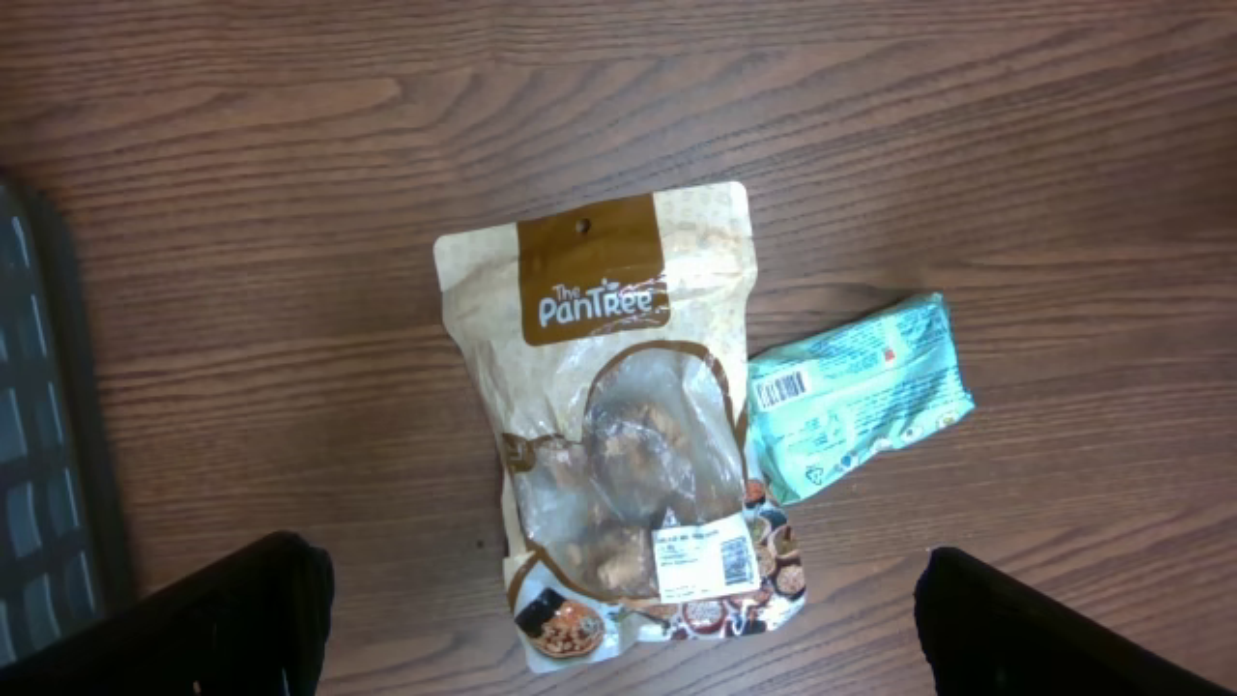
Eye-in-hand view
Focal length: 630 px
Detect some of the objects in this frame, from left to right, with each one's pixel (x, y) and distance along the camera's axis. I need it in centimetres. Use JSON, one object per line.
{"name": "dark gray plastic basket", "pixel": [62, 555], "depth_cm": 25.0}
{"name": "brown snack pouch", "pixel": [604, 345], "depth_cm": 29.1}
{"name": "light blue packet", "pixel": [824, 405], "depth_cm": 32.0}

